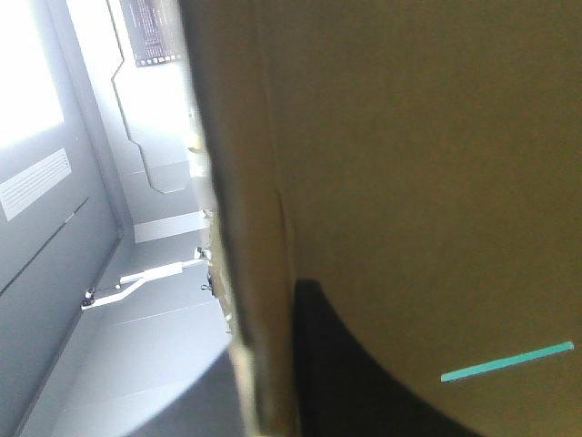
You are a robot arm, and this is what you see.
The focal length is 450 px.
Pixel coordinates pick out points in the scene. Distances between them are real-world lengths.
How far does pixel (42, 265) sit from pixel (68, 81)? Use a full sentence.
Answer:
Measured point to point, pixel (68, 81) and pixel (42, 265) are 1.47 m apart.
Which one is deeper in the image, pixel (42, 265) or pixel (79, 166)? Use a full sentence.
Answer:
In terms of distance to the camera, between pixel (79, 166) and pixel (42, 265) the larger belongs to pixel (79, 166).
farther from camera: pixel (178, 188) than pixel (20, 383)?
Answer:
Yep.
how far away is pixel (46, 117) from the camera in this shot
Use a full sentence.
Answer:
Seen from the camera, pixel (46, 117) lies at a depth of 3.35 m.
